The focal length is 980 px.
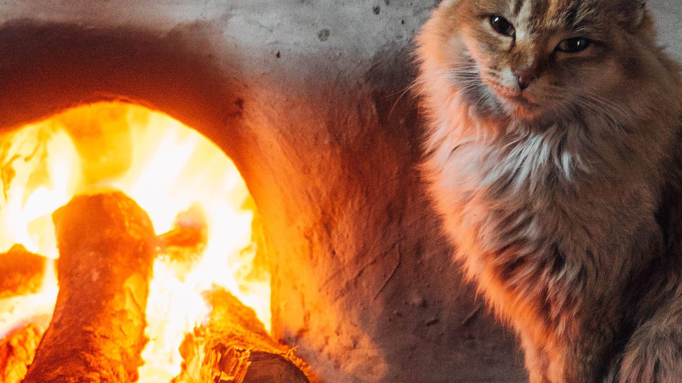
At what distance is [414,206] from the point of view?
2.54m

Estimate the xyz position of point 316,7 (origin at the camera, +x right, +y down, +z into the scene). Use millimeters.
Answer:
(-60, -461, 2479)

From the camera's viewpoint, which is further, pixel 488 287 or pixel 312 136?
pixel 312 136

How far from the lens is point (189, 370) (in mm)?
2884

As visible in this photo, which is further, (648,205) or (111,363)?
(111,363)

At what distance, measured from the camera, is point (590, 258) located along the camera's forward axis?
189 centimetres

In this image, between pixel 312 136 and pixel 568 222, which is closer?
pixel 568 222

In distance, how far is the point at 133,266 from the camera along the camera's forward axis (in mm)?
2946

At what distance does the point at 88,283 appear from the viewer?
2846 mm

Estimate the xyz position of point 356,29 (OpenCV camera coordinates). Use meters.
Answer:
(0.04, -0.40, 2.45)

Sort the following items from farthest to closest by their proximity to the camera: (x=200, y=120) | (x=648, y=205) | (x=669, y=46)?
1. (x=200, y=120)
2. (x=669, y=46)
3. (x=648, y=205)

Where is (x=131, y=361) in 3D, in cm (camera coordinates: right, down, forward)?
(-55, 45, 272)

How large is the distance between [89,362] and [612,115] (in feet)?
4.80

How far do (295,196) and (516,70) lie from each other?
38.0 inches

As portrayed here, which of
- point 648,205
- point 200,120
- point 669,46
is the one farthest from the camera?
point 200,120

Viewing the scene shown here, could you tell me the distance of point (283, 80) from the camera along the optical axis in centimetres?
253

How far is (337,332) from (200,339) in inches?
16.8

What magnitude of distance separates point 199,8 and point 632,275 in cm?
130

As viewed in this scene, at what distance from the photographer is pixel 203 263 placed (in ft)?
10.8

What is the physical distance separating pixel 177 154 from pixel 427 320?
127 cm

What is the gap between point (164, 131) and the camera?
3.49 metres

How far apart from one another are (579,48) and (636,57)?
0.39 ft

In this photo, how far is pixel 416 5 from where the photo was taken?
241cm
